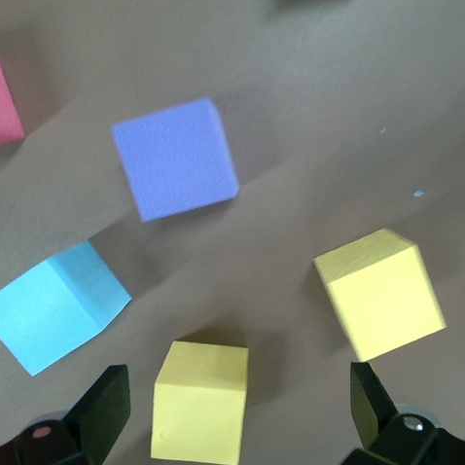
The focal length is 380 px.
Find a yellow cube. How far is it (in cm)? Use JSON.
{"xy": [199, 396], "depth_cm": 25.3}
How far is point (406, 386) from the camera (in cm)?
32.2
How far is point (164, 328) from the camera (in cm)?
30.8
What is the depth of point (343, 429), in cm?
32.9
